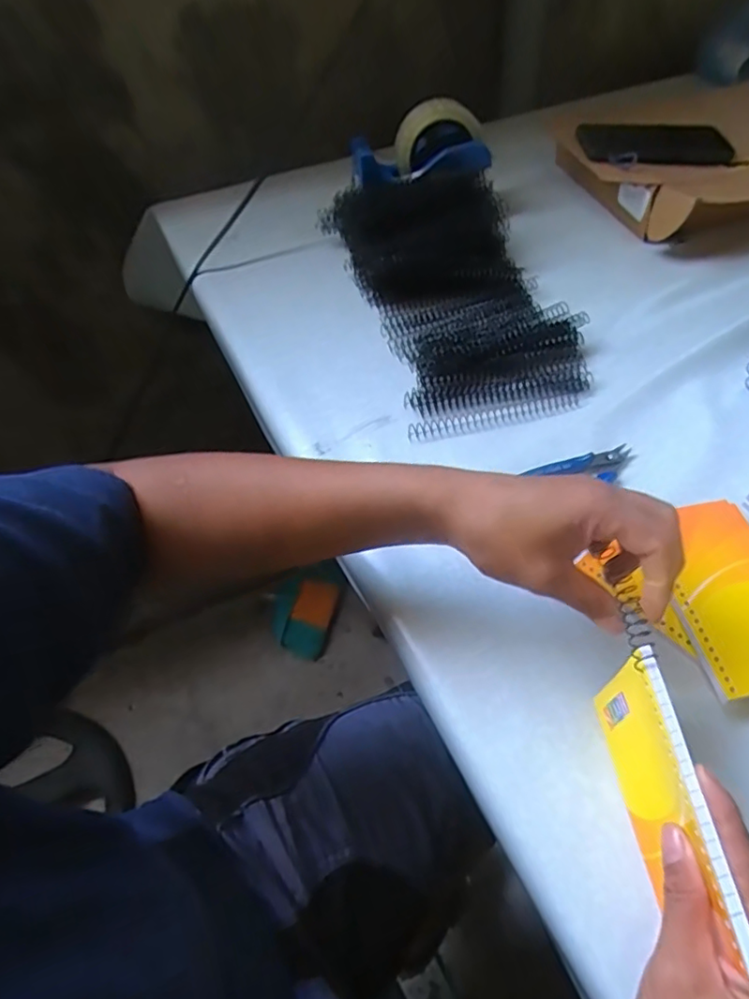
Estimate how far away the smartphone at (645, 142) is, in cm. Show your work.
Opposite edges: (577, 143), (731, 144)
Real size parallel to the image plane ≈ 18.0 cm
Size in the image = sqrt((731 - 577)^2 + (144 - 143)^2) = 154 px
Focal length ≈ 570 px
Distance from the camera = focal length * real size / size in the image = 570 * 18.0 / 154 = 66.6 cm
